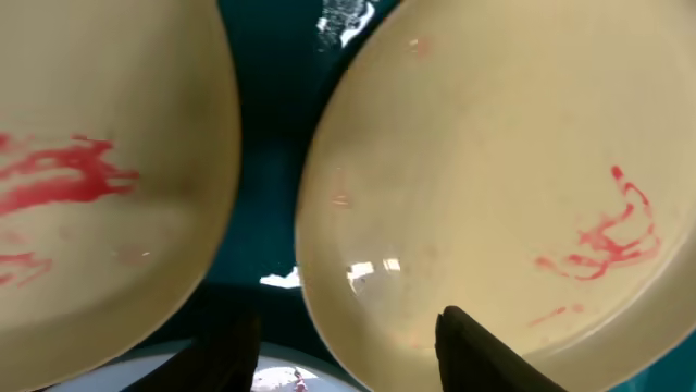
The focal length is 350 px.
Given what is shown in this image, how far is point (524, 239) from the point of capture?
14.6 centimetres

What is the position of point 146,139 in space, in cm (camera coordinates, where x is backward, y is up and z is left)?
(-10.8, 1.8, 6.2)

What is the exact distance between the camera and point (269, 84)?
4.42 inches

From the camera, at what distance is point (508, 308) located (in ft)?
0.519

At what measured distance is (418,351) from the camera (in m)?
0.158

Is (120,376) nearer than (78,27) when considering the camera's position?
No

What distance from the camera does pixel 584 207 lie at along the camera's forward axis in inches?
5.69

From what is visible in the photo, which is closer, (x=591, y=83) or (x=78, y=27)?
(x=78, y=27)

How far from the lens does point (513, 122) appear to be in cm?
12.7

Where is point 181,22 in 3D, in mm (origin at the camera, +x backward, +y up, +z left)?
(-96, 48, 46)

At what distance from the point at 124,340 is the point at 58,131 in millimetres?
68

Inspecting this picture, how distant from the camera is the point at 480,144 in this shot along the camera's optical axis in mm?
128

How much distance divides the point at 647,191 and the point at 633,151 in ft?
0.070

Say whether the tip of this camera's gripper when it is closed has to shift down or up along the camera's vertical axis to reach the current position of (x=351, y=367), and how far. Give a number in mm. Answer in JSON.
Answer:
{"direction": "down", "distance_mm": 32}

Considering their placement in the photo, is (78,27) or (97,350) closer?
(78,27)

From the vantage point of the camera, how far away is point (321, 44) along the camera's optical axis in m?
0.110

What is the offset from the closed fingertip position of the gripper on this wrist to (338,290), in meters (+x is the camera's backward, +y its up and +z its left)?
(-0.041, -0.002, 0.003)

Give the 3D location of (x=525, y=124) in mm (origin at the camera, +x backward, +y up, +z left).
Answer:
(-128, 26, -64)

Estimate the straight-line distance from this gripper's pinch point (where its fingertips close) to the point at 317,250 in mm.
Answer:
36

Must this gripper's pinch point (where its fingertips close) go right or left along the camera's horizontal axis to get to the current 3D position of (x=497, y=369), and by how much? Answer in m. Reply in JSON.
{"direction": "right", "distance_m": 0.027}

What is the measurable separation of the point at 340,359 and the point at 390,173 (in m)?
0.072

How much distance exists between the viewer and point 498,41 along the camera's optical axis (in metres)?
0.116

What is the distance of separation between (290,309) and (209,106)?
0.275 feet

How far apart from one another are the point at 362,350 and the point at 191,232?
81 mm
